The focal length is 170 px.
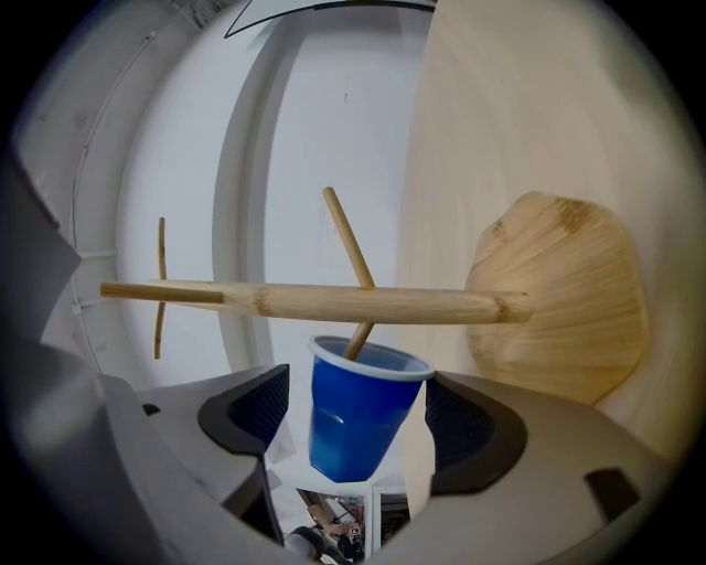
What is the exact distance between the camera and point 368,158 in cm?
59.3

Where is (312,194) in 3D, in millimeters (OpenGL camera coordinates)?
(-174, 380, -639)

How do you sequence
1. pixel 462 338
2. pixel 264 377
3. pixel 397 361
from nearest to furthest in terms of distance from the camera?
pixel 264 377
pixel 397 361
pixel 462 338

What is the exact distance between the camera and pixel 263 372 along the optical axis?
6.9 centimetres

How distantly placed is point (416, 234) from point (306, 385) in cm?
89.0

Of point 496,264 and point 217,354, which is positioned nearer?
point 496,264

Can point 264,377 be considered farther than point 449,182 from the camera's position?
No

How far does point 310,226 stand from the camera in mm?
663

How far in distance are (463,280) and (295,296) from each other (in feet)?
0.640

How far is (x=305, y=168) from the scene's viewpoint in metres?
0.621

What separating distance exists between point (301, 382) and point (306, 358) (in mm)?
171

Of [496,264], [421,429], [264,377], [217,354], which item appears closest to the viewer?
[264,377]

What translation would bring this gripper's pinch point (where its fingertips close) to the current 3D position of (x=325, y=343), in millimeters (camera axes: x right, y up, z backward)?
(-10, 17, 10)

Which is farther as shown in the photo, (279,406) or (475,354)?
(475,354)

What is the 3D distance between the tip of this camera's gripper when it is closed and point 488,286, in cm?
14.1

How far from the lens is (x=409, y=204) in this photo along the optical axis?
451 millimetres

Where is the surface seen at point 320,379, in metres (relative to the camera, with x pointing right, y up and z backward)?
(-0.017, -0.047, -0.076)

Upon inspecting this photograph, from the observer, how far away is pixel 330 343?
9.8 centimetres

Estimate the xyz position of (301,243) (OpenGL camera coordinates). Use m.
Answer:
(-0.223, 0.177, -0.677)

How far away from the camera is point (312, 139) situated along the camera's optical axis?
23.41 inches

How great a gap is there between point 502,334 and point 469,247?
0.109m

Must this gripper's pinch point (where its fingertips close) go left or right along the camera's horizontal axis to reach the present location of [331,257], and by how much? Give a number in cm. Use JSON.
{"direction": "left", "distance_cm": 8.6}

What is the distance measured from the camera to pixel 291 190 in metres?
0.642

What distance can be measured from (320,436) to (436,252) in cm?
29.5

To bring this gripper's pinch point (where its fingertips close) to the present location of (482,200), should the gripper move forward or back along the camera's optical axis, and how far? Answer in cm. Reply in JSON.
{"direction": "forward", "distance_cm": 3.3}

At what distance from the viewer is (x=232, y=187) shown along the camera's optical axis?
0.593m

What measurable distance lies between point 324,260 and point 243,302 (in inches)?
23.89
